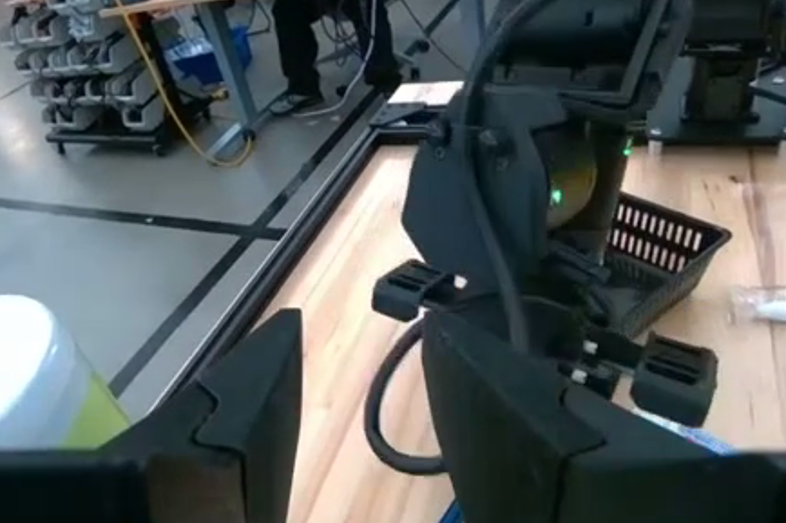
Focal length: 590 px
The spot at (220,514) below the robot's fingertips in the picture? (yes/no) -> yes
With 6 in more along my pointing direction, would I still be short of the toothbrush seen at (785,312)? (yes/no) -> yes
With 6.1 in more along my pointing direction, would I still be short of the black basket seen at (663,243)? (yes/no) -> yes
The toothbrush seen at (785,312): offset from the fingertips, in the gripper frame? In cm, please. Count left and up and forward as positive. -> -31.6, -12.9, 26.6
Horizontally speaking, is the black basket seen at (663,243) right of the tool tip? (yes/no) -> yes
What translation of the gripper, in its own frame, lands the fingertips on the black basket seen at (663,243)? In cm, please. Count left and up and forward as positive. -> -26.1, -10.1, 32.8
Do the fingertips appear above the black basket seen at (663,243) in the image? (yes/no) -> no
